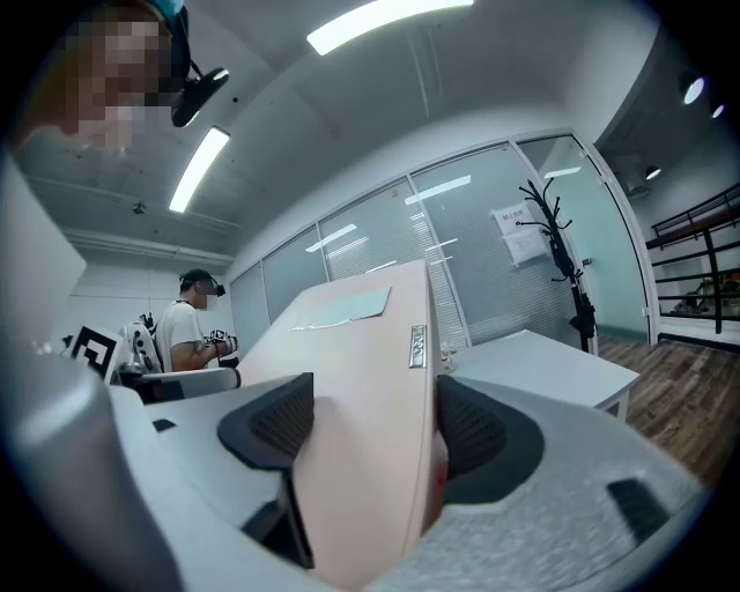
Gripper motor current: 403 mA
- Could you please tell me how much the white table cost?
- I can't tell its price from a photo.
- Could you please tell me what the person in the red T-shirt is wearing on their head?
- A dark cap, but the T-shirt is white.
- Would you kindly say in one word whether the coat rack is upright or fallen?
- Upright
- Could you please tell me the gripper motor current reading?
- The gripper motor current is 403 mA.
- what is distance between the point at column 370, row 394 and point column 248, row 286
Answer in metres.
- 2.89m
